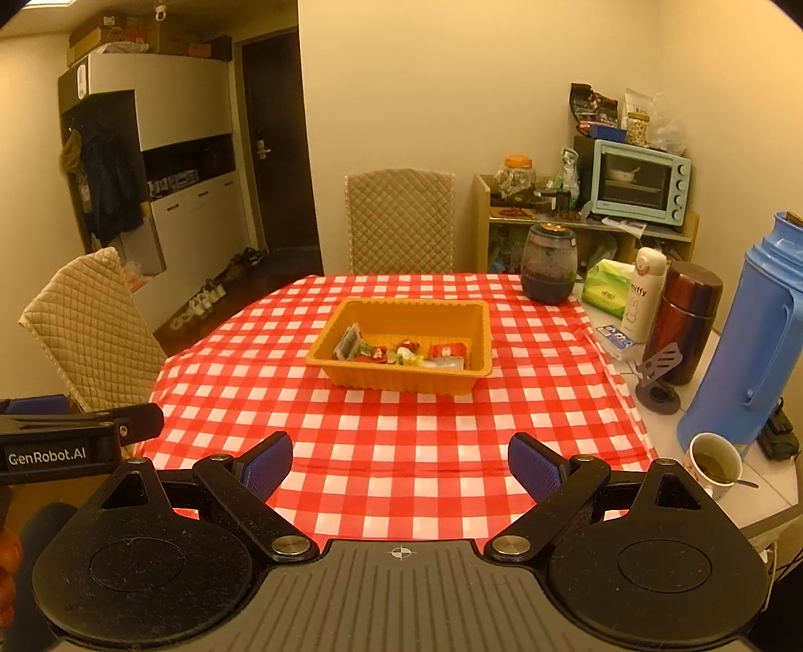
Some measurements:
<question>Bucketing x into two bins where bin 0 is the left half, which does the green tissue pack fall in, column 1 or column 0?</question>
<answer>column 1</answer>
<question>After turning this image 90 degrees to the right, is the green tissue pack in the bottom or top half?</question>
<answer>bottom</answer>
